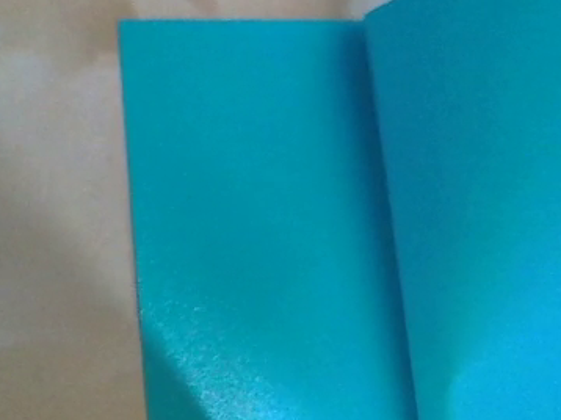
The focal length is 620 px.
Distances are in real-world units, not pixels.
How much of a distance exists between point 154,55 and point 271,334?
0.040m

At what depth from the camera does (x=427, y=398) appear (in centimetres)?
10.0

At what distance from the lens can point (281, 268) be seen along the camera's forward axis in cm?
8.2

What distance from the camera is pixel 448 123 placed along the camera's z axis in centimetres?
7.8

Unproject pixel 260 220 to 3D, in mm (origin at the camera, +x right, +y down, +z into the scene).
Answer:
(-3, 1, 78)

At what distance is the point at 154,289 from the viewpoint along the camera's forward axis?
70 millimetres

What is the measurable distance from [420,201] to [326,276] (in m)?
0.017

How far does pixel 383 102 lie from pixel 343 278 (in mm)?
26

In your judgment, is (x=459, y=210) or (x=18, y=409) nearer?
(x=18, y=409)

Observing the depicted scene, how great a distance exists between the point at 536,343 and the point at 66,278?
0.227 feet

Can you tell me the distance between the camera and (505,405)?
9.9cm

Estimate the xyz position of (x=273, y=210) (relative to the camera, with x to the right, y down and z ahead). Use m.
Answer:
(-0.001, 0.000, 0.079)

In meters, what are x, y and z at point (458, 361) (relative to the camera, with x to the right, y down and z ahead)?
(0.027, 0.023, 0.093)

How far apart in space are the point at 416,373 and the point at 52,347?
0.061m

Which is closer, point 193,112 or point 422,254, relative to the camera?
point 193,112

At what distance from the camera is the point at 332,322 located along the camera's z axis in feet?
0.298

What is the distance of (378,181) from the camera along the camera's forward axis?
0.091 metres

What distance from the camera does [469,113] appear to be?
7.7 cm

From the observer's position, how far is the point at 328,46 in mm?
80

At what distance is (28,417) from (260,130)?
0.042 m

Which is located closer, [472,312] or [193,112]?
[193,112]
